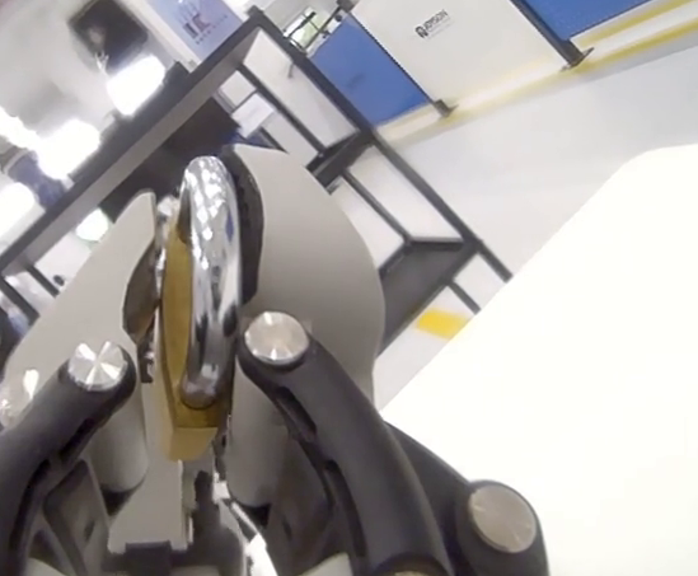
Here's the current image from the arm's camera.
farther of the spot at (360, 34) and the spot at (79, 116)	The spot at (79, 116).
farther one between the spot at (589, 76) and the spot at (594, 211)	The spot at (589, 76).
depth to the spot at (496, 193)	2.76 meters.
which farther the spot at (159, 8) or the spot at (455, 90)	The spot at (455, 90).
the spot at (496, 193) / the spot at (455, 90) distance	1.50 meters.
